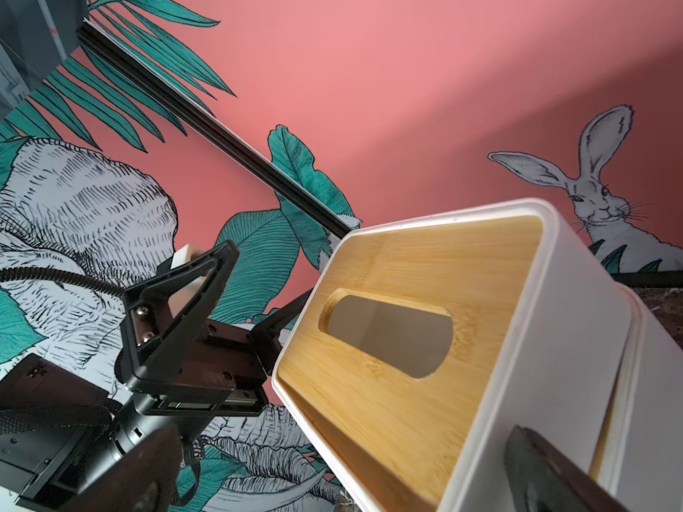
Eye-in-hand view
Q1. 2.5 inches: is point (365, 475) farther than that from the camera?
A1. Yep

Q2. What is the distance between the camera and point (313, 307)? Roughly is fine. Spell it out.
A2. Nine inches

Q3. please estimate depth for point (176, 283)
Roughly is fine. Spell it out.
A3. Eight inches

